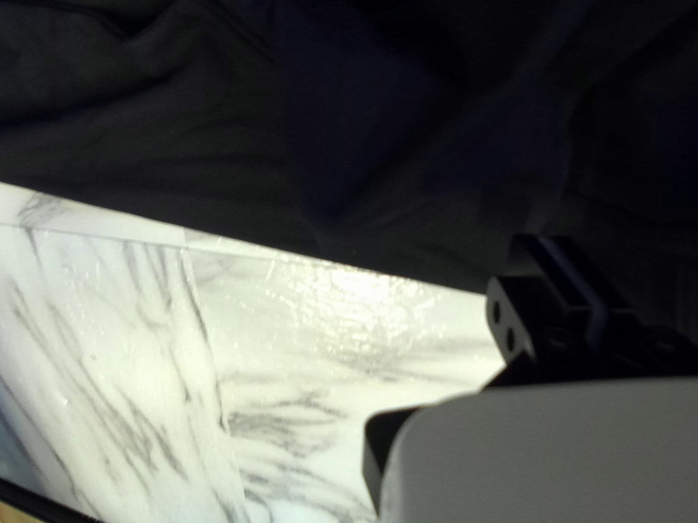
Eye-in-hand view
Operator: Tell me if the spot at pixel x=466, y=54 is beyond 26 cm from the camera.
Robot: no
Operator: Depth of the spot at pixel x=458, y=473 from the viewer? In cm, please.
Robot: The spot at pixel x=458, y=473 sits about 6.7 cm away.
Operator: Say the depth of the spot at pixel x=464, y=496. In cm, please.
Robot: 6.5 cm or so.
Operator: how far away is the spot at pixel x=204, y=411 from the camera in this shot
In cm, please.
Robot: 33.8 cm.
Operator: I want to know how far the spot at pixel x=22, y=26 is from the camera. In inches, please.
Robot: It's about 9.7 in away.
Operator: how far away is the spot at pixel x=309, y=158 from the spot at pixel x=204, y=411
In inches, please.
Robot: Best guess: 8.3 in.
